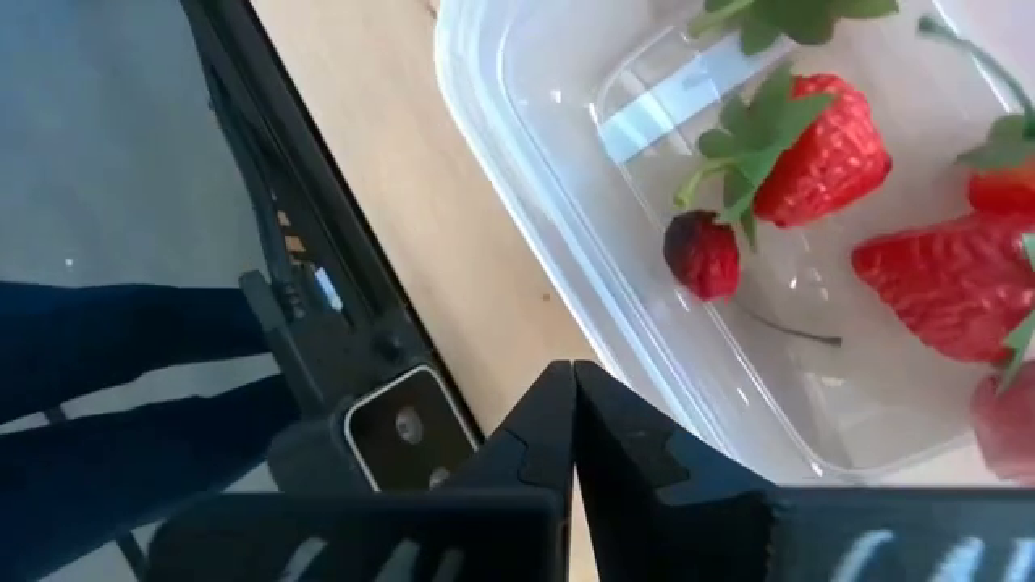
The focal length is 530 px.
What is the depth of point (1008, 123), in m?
0.129
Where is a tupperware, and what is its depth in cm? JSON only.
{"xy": [584, 86], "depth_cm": 15.4}
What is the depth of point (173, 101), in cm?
94.2
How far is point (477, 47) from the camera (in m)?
0.160
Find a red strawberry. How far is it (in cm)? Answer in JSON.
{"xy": [946, 272], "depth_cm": 12.8}
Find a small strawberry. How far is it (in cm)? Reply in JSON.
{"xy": [1000, 160], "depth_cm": 13.0}
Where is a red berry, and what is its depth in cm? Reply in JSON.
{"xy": [832, 168], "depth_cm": 12.8}
